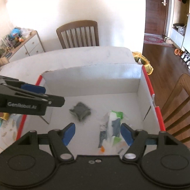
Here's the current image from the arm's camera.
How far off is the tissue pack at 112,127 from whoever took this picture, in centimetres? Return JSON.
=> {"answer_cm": 21.1}
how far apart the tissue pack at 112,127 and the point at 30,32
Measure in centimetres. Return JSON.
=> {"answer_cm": 144.8}
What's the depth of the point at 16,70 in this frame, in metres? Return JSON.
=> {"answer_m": 0.568}
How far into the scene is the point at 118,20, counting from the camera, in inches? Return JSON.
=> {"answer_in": 36.9}
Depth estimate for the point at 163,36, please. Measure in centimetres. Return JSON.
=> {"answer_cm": 213.5}
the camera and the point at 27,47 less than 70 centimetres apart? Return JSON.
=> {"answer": false}
